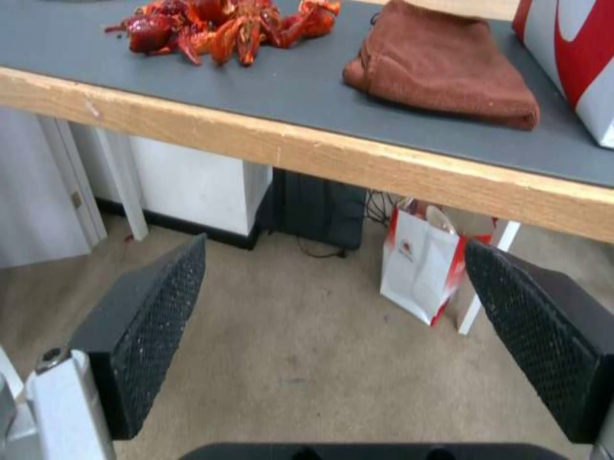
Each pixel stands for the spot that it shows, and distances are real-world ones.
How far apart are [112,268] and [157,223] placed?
20.6 cm

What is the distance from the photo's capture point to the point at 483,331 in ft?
3.386

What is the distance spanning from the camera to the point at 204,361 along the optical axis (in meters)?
0.956

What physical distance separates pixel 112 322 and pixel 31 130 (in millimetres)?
1206

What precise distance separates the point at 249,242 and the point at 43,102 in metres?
0.957

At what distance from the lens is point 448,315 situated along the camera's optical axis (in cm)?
106.2

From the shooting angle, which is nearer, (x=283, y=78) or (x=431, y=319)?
(x=283, y=78)

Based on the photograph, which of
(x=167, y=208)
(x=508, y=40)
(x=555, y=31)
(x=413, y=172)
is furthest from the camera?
(x=167, y=208)

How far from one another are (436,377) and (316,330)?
0.381 meters

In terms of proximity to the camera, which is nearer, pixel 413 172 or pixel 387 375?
pixel 413 172

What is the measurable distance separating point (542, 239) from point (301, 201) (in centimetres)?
99.5

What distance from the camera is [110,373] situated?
0.069 metres

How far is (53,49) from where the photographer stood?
0.947ft

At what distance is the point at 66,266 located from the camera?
3.741 ft

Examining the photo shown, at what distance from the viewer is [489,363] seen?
0.964 m

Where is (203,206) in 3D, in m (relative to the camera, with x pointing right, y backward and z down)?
(-0.399, -1.175, -0.074)

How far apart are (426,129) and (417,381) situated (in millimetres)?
846

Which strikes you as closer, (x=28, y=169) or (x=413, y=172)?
(x=413, y=172)

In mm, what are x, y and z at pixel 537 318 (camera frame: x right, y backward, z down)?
(62, -83, 18)

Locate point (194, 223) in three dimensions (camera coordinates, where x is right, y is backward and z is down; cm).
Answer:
(-45.1, -122.3, -2.4)

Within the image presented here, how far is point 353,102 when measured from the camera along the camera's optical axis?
249 millimetres

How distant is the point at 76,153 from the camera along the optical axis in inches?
42.03

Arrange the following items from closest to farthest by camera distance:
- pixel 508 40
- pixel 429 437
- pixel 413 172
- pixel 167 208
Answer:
pixel 413 172 → pixel 508 40 → pixel 429 437 → pixel 167 208
